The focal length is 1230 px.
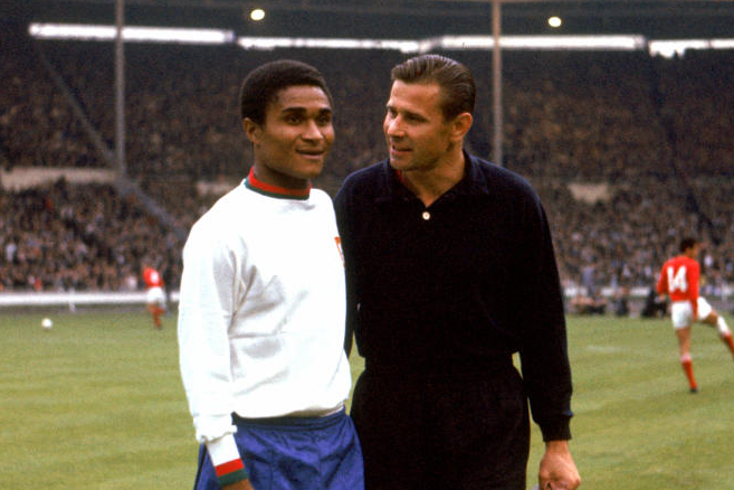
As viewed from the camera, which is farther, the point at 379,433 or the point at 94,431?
the point at 94,431

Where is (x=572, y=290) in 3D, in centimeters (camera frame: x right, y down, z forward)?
(696, 153, 4144)

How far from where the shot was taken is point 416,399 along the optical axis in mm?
3804

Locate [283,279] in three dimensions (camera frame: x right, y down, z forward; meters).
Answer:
(-0.23, 0.09, 3.40)

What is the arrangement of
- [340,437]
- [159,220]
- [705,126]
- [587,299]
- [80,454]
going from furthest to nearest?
1. [705,126]
2. [159,220]
3. [587,299]
4. [80,454]
5. [340,437]

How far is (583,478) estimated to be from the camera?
9388mm

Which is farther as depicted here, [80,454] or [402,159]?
[80,454]

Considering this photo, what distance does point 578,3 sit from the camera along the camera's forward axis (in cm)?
4840

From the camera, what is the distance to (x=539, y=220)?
3977 millimetres

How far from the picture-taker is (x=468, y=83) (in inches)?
156

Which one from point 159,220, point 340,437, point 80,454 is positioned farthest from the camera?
point 159,220

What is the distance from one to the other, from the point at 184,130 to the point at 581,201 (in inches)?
621

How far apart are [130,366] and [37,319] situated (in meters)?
15.7

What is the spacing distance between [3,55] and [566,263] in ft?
72.7

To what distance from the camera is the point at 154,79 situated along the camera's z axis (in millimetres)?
48855

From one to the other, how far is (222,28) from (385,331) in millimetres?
47409

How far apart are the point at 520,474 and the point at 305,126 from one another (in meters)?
1.31

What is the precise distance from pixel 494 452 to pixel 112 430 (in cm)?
891

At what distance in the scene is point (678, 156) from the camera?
5032 centimetres

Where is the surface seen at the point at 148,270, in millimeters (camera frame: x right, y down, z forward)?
(-5234, 606, 29685)

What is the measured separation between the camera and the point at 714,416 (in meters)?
12.9

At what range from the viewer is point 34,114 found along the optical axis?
1784 inches

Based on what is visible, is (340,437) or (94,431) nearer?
(340,437)
